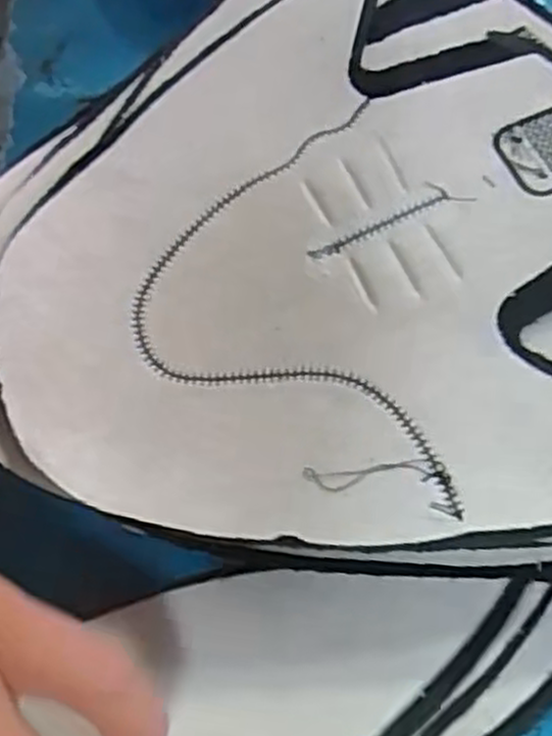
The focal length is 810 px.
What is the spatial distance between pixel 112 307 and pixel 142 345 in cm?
1.5

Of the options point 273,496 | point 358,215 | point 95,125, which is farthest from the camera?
point 95,125

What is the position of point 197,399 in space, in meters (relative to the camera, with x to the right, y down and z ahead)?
(-0.022, 0.008, 0.231)

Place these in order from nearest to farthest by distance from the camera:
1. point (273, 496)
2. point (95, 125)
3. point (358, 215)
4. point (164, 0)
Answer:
point (273, 496)
point (358, 215)
point (95, 125)
point (164, 0)

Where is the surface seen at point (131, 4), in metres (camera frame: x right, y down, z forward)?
(-0.063, -0.158, 0.340)

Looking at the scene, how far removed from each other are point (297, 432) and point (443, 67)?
12.8 centimetres

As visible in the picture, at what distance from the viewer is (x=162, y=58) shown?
28.0cm

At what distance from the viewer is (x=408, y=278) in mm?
235

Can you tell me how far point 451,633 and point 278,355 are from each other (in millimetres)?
89

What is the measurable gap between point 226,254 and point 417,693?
0.133 meters

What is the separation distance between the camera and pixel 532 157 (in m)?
0.246

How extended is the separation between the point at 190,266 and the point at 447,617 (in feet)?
0.404

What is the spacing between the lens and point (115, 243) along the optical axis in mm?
250

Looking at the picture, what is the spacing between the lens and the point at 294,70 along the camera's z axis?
10.47 inches

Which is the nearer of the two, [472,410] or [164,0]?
[472,410]

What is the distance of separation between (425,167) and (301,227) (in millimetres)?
42

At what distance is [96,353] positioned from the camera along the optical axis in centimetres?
23.5

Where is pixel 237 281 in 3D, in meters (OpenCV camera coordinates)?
(-0.012, -0.026, 0.241)

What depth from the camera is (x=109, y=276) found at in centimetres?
24.6

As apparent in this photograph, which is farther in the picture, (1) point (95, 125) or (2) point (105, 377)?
(1) point (95, 125)

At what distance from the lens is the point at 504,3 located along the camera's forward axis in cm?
27.0

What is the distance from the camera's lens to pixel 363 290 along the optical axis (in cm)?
23.5

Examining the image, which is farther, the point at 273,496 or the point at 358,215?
the point at 358,215
